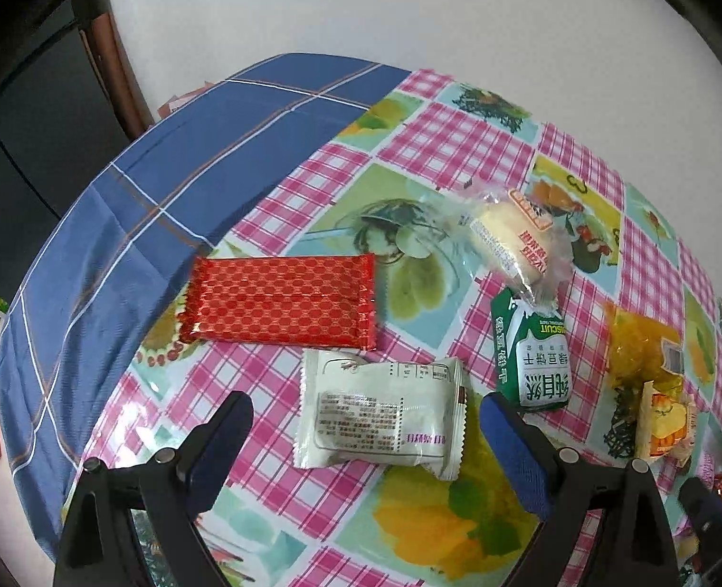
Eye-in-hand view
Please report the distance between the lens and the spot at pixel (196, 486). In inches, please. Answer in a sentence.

From the lens, the spot at pixel (196, 486) is about 2.3 in away.

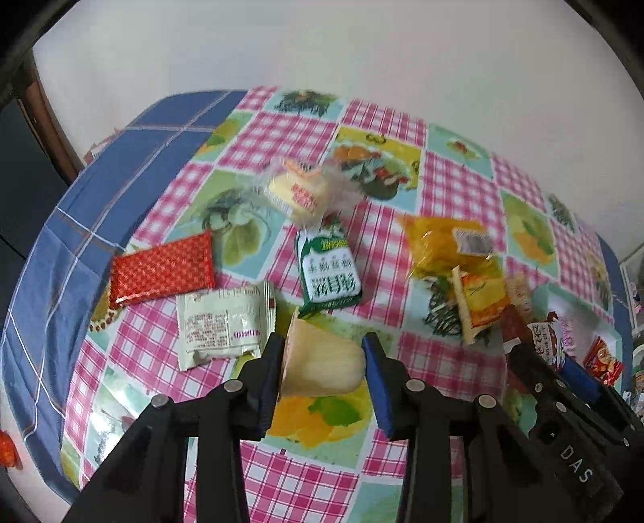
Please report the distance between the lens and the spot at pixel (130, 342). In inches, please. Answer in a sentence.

From the lens, the spot at pixel (130, 342) is about 6.7 in away.

